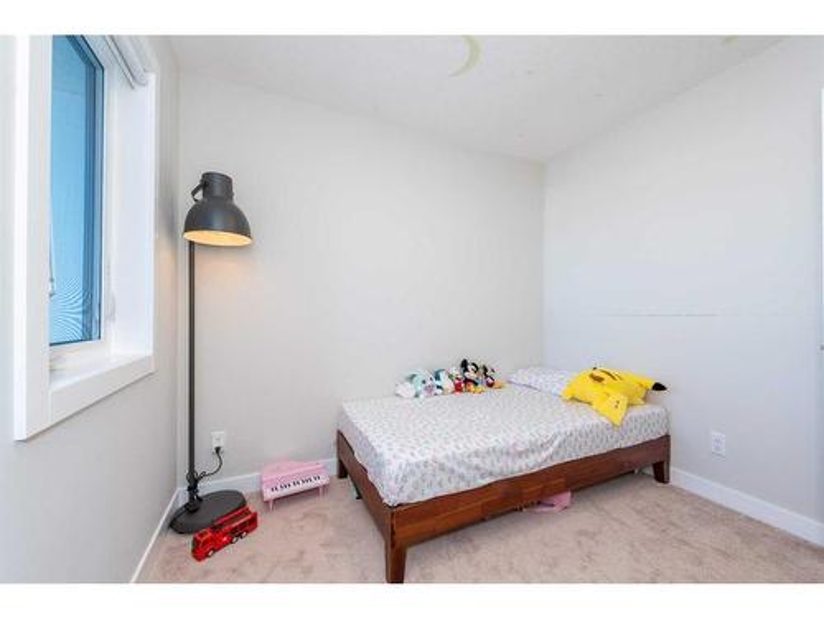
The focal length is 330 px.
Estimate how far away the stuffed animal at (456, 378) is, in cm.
246.1
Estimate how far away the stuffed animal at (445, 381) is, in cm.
238.1
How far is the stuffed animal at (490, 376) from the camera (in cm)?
257.8
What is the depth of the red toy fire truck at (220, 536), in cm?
151.7
